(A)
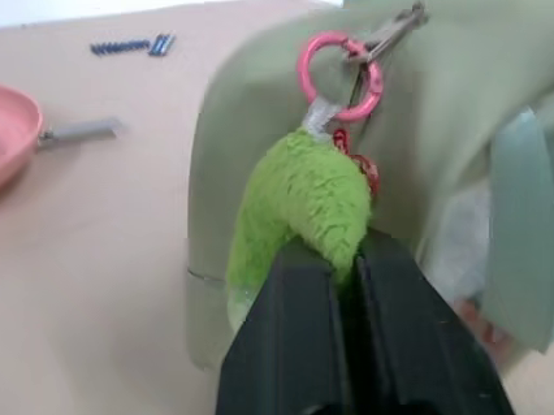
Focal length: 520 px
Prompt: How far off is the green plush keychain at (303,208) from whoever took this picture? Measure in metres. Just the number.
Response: 0.086

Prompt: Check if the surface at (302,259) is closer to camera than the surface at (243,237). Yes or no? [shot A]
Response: Yes

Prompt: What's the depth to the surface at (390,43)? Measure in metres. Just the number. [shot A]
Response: 0.122

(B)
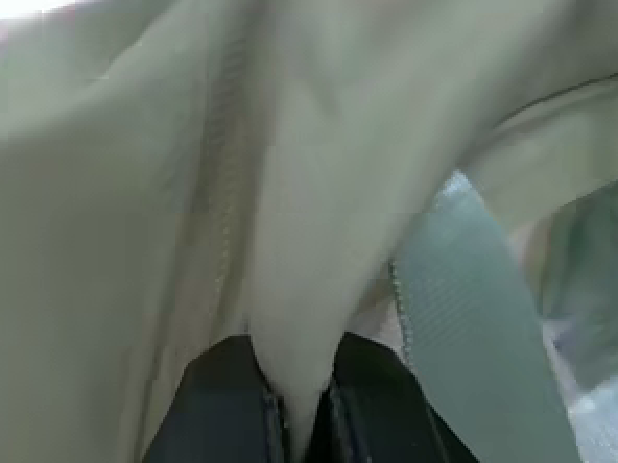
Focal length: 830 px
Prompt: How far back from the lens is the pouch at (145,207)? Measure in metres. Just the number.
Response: 0.102

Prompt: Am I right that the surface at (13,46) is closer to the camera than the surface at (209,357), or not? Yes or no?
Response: No

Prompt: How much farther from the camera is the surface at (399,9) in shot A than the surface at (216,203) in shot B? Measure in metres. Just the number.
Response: 0.028

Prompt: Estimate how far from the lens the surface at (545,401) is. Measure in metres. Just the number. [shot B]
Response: 0.108

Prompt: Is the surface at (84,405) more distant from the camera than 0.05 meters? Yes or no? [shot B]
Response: Yes

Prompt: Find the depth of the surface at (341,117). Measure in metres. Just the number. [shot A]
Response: 0.111

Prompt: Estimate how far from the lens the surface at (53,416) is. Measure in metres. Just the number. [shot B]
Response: 0.112

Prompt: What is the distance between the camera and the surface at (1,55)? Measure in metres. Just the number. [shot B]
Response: 0.119

